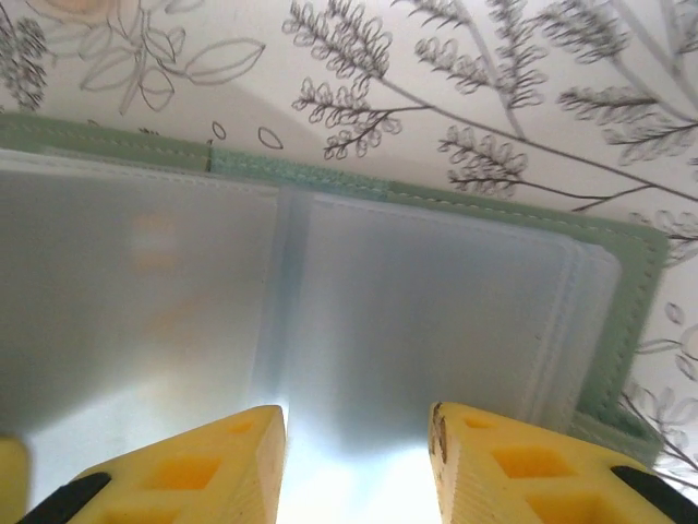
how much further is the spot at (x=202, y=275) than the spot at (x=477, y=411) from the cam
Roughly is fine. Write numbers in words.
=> Two centimetres.
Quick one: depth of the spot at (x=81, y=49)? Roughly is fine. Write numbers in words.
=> Eleven centimetres.
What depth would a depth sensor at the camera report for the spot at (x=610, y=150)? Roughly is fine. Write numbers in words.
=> Nine centimetres.
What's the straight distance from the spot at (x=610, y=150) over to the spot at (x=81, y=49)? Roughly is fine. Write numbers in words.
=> Thirteen centimetres.
